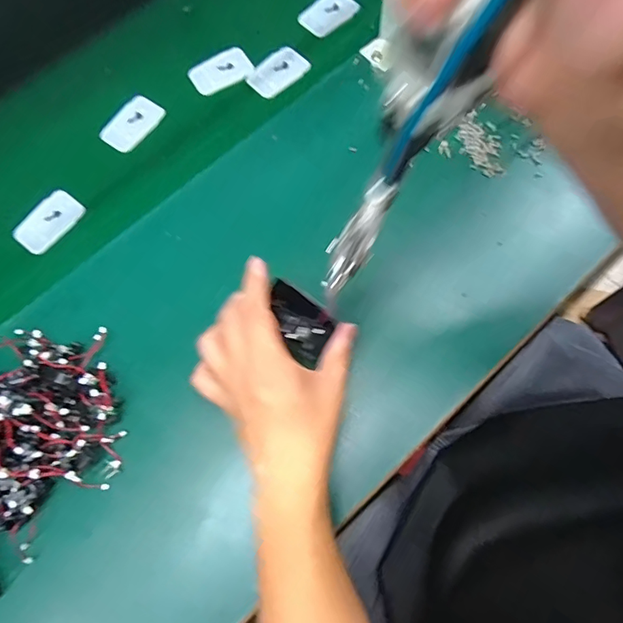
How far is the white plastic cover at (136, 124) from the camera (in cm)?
53.1
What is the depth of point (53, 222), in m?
0.499
